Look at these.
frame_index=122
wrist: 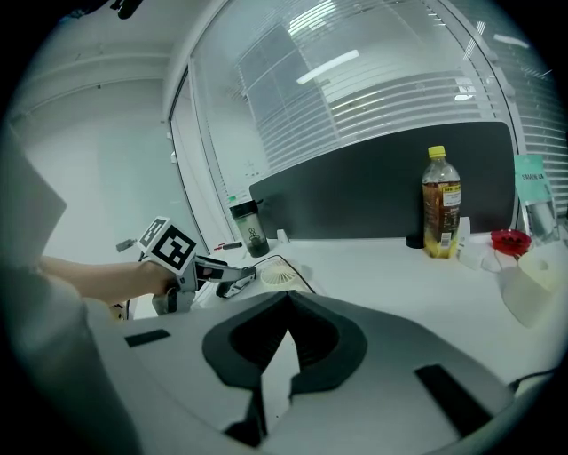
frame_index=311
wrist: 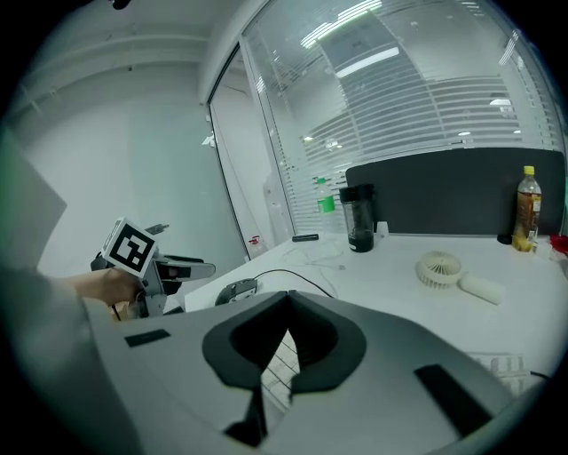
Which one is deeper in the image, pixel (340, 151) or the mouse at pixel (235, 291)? pixel (340, 151)
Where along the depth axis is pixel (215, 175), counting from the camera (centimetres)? 128.6 cm
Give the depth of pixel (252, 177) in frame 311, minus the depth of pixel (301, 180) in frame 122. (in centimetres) 152.1 cm
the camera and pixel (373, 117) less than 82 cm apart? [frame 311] yes
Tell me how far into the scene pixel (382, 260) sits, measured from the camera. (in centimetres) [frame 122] 24.5 cm
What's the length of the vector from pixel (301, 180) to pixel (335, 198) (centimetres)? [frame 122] 11.2 cm
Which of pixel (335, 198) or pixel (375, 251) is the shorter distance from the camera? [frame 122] pixel (375, 251)
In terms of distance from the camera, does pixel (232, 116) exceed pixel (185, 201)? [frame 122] no
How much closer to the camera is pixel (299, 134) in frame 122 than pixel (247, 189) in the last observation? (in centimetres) 145.0 cm
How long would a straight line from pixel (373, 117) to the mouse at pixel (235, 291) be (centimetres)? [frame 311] 67.8 cm
